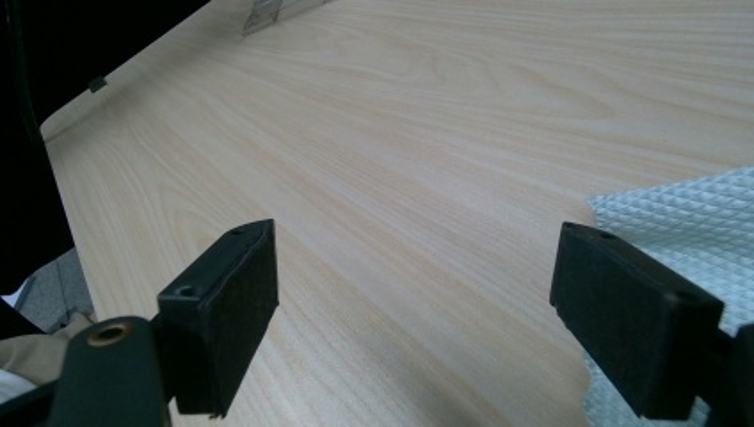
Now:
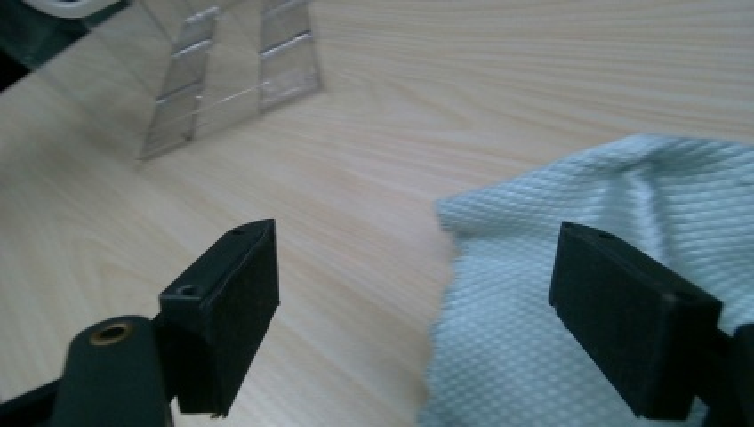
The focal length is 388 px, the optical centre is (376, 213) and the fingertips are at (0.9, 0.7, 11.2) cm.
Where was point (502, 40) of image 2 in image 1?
[653, 16]
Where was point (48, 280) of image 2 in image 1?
[141, 222]
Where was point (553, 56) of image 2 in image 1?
[729, 33]
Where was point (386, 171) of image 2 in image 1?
[511, 161]
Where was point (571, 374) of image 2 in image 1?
out of view
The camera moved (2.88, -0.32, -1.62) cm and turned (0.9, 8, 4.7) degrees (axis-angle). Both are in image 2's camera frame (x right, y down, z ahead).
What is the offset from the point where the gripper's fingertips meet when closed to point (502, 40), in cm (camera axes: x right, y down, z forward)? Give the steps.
Match in image 1: (653, 16)
Lens distortion: small
Without the rotation = (653, 16) rotated by (-0.9, -8, -4.7) degrees = (562, 21)
Disparity in x = 562 - 502 = 60 px
Pixels from centre = 562 - 376 = 186 px
Depth = (focal length * move right - pixels from centre * move ahead) / disparity = (388 * 2.88 - 186 * (-1.62)) / 60 = (1117.44 - (-301.32)) / 60 = 1418.76 / 60 = 23.6 cm
Right of the camera = (x - centre x) * depth / focal length = (502 - 376) * 23.6 / 388 = 7.7 cm
Down from the camera = (y - centre y) * depth / focal length = (40 - 213) * 23.6 / 388 = -10.5 cm
From the fingertips = (right, down, depth) - fingertips = (7.7, -10.5, 23.6) - (0.9, 0.7, 11.2) = (6.8, -11.2, 12.4) cm
Between the fingers? no
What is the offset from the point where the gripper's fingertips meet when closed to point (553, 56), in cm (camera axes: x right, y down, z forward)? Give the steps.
Match in image 1: (729, 33)
Lens distortion: small
Without the rotation = (729, 33) rotated by (-0.9, -8, -4.7) degrees = (625, 35)
Disparity in x = 625 - 553 = 72 px
Pixels from centre = 625 - 376 = 249 px
Depth = (focal length * move right - pixels from centre * move ahead) / disparity = (388 * 2.88 - 249 * (-1.62)) / 72 = (1117.44 - (-403.38)) / 72 = 1520.82 / 72 = 21.1 cm
Right of the camera = (x - centre x) * depth / focal length = (553 - 376) * 21.1 / 388 = 9.6 cm
Down from the camera = (y - centre y) * depth / focal length = (56 - 213) * 21.1 / 388 = -8.5 cm
From the fingertips = (right, down, depth) - fingertips = (9.6, -8.5, 21.1) - (0.9, 0.7, 11.2) = (8.7, -9.2, 9.9) cm
Between the fingers? no
